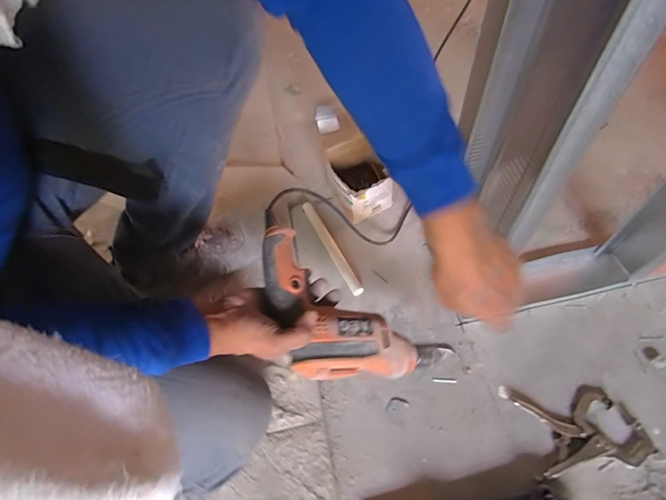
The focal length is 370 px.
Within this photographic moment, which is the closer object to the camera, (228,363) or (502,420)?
(228,363)

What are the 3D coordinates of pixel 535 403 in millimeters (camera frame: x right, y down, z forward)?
(295, 224, 533)

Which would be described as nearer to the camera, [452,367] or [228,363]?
[228,363]

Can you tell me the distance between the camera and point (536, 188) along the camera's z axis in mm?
337

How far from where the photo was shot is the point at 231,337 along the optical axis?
0.38m

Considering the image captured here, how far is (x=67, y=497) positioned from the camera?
16.7 cm

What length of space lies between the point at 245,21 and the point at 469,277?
12.57 inches

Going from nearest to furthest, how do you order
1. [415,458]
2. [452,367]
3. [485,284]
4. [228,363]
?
[485,284] < [228,363] < [415,458] < [452,367]

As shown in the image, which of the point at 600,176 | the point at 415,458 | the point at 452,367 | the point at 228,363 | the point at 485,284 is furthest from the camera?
the point at 600,176

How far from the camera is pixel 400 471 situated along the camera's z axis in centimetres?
50.1

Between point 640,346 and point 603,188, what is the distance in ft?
1.10

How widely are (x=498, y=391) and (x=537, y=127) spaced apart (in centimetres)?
38.9

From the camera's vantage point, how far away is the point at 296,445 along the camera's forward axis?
1.682 ft

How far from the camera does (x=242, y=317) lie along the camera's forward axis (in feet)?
1.29

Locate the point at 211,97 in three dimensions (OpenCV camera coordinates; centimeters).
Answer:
(-12.2, -15.4, 36.9)

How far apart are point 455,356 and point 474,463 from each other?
0.15 m

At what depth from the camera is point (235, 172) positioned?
78.5cm

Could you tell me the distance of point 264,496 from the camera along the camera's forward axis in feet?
1.59

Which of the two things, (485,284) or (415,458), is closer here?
(485,284)

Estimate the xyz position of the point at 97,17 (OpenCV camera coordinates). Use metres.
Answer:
(-0.203, -0.200, 0.314)

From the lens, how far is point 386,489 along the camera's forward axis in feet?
1.61

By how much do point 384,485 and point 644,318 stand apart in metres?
0.49

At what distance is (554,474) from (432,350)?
227mm
